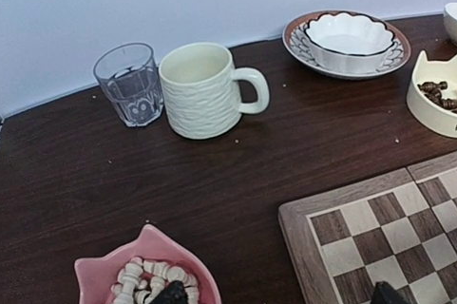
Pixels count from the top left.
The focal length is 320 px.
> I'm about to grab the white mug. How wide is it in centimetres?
I'd put it at 12.0 centimetres.
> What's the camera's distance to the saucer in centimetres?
Around 49.2 centimetres.
